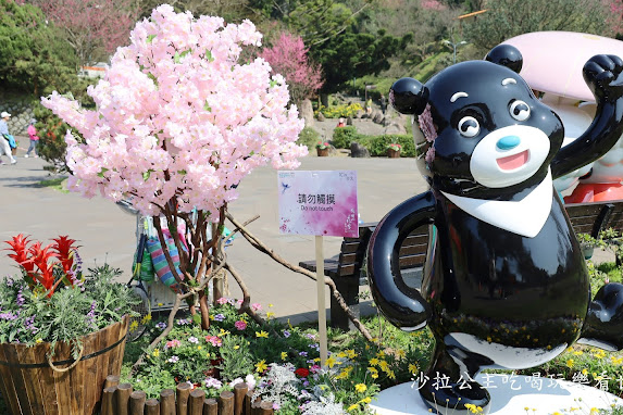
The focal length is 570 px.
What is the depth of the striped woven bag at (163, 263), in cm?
381.8
